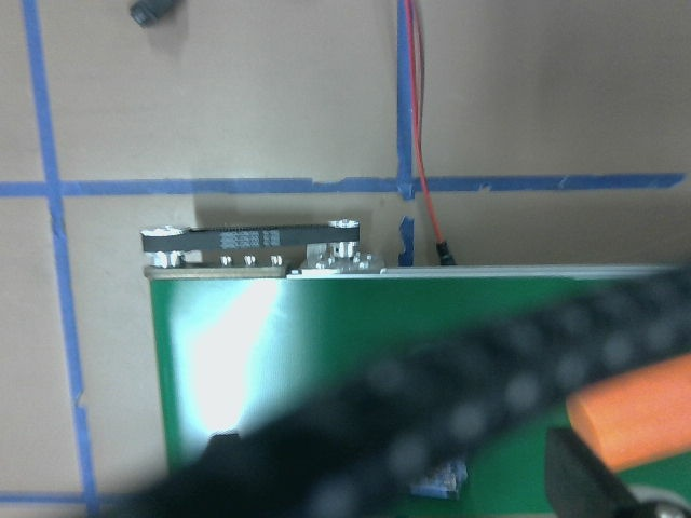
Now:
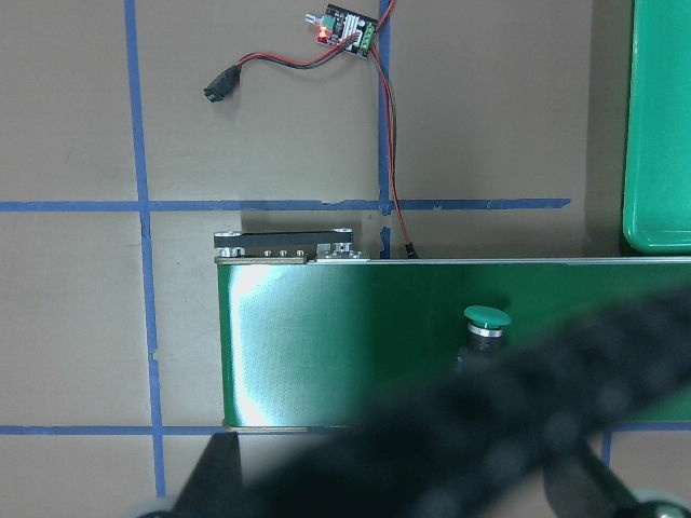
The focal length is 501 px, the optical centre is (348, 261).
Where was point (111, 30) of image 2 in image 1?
out of view
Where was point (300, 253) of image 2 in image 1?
[277, 260]
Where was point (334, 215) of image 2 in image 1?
[331, 200]
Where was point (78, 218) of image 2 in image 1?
out of view
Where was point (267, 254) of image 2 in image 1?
[225, 261]
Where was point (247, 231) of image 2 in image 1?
[201, 226]
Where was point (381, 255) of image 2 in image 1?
[401, 259]
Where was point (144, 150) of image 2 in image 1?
[49, 106]
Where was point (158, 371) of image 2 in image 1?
[86, 423]
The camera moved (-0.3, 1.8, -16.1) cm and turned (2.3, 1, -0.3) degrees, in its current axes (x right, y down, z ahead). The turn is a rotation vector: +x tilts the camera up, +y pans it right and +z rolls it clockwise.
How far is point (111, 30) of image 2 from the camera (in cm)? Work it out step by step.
In image 1: out of view, so can't triangulate
Depth by eye ≈ 47.6 cm
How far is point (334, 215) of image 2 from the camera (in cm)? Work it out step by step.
In image 1: (331, 200)
Lens distortion: small
Corrected for the turn = (331, 200) rotated by (-2.3, -1, 0.3) degrees = (323, 220)
Parallax in x = 323 - 334 = -11 px
Pixels from centre = 323 - 348 = -25 px
Depth = (focal length * move right - pixels from centre * move ahead) / parallax = (501 * (-0.3) - (-25) * (-16.1)) / (-11) = (-150.3 - 402.5) / (-11) = -552.8 / (-11) = 50.3 cm
